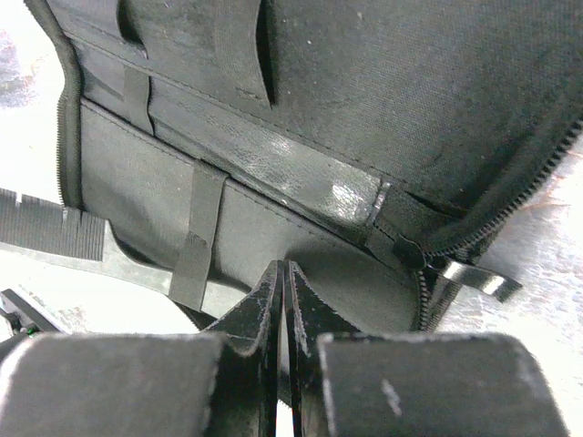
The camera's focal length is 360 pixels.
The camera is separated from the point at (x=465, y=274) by 0.11 m.
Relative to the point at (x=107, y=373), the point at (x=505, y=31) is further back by 0.05 m.
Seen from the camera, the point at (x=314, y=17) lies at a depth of 0.10 m.
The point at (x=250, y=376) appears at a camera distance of 0.05 m.
